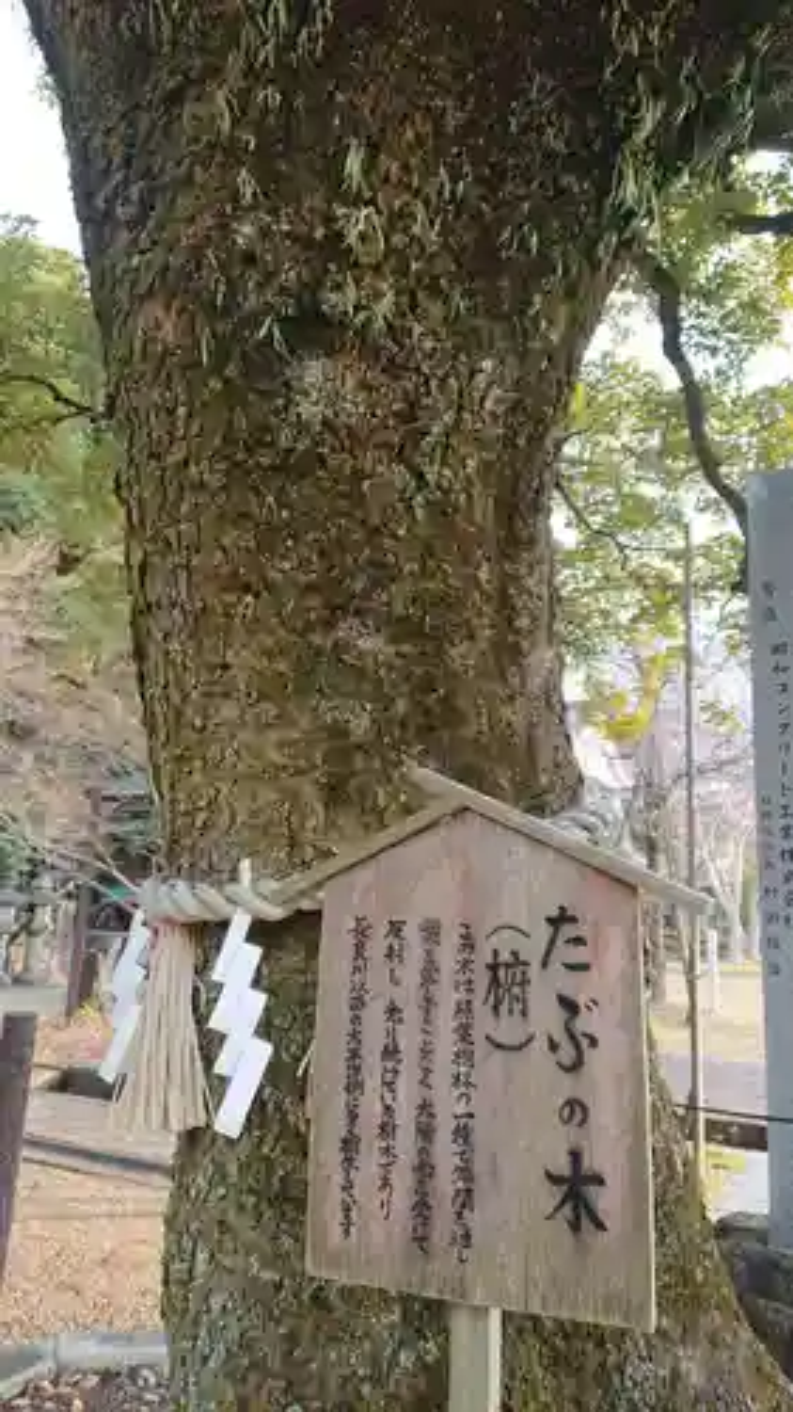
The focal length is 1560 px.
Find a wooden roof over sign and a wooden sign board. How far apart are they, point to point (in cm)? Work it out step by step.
Wooden roof over sign: at (503, 817), depth ≈ 172.7 cm
Wooden sign board: at (483, 1083), depth ≈ 171.8 cm
Difference in the image plane ≈ 29.2 cm
Depth difference = 172.7 - 171.8 = 0.9 cm
Total distance = sqrt(difference in the image plane^2 + depth difference^2) = sqrt(29.2^2 + 0.9^2) = 29.2 cm
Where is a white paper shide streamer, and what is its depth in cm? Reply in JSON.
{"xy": [238, 1026], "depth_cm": 195.7}
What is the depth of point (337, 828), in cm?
216.7
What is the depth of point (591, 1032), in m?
1.674
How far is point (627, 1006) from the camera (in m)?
1.663
